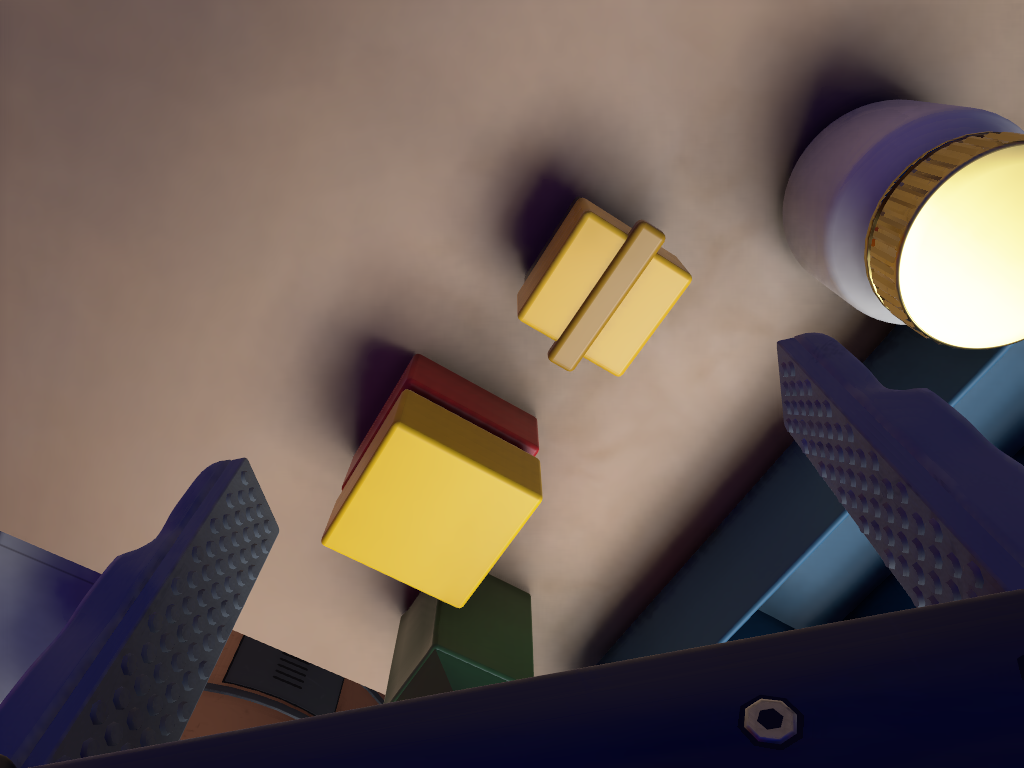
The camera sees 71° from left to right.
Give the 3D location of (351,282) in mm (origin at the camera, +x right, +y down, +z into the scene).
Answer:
(-58, -37, 263)

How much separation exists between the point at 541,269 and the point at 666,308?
0.04 m

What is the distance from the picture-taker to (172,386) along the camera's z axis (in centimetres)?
28.1

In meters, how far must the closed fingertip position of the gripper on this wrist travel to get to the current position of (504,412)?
0.12

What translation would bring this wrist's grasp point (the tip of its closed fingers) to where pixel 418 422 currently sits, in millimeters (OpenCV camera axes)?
(-30, 0, 77)

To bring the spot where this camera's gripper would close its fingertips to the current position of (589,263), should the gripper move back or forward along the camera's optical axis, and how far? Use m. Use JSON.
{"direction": "forward", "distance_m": 0.065}

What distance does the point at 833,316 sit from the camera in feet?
0.88

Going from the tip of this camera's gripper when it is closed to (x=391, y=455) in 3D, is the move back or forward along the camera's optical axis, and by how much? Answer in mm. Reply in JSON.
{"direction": "forward", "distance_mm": 75}

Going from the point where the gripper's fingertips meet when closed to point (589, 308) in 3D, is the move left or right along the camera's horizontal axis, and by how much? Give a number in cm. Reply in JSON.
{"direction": "right", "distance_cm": 2.4}

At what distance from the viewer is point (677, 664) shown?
2.42 inches

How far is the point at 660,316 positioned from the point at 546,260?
1.56 inches

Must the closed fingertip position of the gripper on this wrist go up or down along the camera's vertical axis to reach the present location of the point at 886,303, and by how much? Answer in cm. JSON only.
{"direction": "up", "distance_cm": 3.4}

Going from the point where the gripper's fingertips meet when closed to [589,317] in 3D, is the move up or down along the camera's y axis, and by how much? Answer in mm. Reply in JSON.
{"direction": "up", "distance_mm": 32}

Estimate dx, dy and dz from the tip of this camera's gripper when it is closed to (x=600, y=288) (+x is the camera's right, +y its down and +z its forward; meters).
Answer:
(0.027, -0.041, 0.067)

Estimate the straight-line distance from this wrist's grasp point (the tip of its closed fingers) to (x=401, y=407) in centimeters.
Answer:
8.7

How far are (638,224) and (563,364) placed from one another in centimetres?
4.9

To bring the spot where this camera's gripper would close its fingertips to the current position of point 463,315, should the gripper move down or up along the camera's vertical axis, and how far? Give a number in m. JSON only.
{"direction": "up", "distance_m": 0.037}

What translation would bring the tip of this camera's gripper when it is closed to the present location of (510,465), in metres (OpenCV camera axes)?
(-0.001, 0.015, 0.088)

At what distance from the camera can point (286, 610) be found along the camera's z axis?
0.33 m

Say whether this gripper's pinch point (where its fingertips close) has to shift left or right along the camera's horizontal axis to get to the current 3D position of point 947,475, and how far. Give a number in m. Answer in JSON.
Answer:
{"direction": "right", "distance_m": 0.056}
